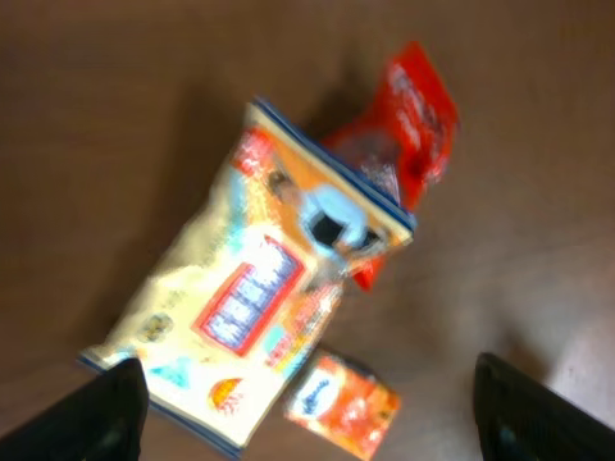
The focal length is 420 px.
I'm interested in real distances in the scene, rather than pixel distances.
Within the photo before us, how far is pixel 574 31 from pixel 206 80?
33.2 centimetres

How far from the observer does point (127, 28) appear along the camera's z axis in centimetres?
31.3

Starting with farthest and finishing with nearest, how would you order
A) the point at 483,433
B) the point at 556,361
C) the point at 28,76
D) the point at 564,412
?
the point at 556,361 → the point at 28,76 → the point at 483,433 → the point at 564,412

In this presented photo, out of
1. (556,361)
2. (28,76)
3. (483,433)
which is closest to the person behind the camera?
(483,433)

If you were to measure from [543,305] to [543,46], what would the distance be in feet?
0.760

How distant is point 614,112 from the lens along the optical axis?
14.90 inches

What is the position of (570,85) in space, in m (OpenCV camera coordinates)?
(0.239, -0.132, 0.372)

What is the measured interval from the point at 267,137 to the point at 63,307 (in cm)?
19.4

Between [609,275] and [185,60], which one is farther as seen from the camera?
[609,275]

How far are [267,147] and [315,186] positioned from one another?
40 millimetres

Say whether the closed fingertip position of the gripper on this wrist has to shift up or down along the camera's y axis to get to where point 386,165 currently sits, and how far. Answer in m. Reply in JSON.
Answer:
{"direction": "up", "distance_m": 0.080}

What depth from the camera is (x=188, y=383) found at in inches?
11.12

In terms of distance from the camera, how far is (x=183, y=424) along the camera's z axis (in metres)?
0.287

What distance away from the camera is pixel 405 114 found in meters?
0.295

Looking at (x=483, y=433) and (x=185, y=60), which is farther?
(x=185, y=60)

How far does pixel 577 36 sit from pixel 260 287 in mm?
364

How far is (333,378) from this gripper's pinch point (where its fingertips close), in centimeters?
22.5

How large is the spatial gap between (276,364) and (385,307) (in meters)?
0.102

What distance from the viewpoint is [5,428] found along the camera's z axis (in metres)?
0.294

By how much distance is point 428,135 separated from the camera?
0.970 feet

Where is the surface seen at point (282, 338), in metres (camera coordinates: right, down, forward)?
(-0.017, 0.076, 0.291)

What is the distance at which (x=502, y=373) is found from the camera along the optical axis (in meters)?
0.081

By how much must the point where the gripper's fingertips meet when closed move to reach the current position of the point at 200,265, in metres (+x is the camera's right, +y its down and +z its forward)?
(-0.071, -0.011, 0.181)

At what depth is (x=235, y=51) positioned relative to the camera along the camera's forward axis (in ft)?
1.066

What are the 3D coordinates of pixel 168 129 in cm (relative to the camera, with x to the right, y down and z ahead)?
(-10.5, -7.6, 31.6)

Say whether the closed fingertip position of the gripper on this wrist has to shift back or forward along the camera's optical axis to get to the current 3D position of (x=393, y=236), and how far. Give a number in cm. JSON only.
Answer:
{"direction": "forward", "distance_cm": 18.7}

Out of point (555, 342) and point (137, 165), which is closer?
point (137, 165)
